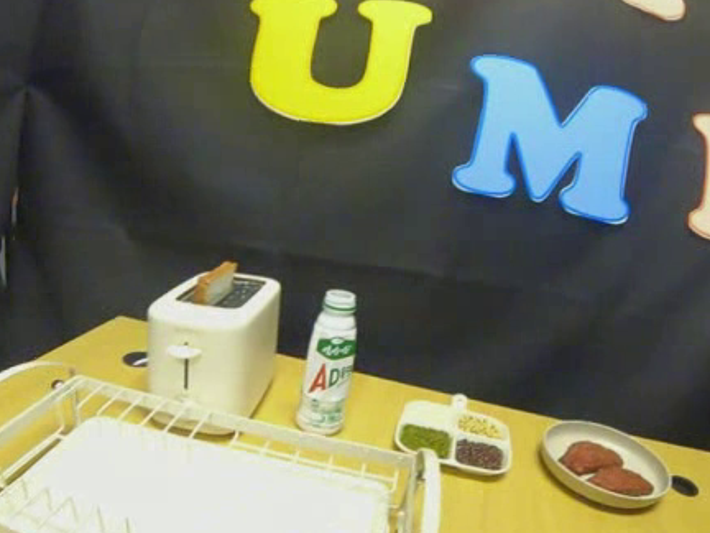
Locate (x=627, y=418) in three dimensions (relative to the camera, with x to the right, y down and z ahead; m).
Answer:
(0.558, 0.319, 0.950)

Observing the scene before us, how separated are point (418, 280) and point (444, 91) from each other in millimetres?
407

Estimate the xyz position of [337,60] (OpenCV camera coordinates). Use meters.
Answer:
(-0.024, -0.447, 0.939)

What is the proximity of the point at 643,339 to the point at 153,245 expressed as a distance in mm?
968

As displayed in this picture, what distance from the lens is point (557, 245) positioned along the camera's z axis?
952mm

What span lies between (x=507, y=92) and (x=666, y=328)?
590mm

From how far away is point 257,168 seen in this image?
965 millimetres

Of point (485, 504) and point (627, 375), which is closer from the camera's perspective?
point (485, 504)

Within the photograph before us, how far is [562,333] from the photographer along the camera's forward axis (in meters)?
0.963

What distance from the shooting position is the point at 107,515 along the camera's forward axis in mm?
395

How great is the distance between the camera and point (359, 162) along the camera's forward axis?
0.959 metres

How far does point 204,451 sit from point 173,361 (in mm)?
119

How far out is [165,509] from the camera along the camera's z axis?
16.59 inches

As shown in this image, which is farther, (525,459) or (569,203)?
(569,203)

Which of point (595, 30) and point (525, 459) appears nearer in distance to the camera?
point (525, 459)

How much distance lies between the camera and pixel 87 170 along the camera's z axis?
3.180 feet

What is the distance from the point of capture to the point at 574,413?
967 millimetres
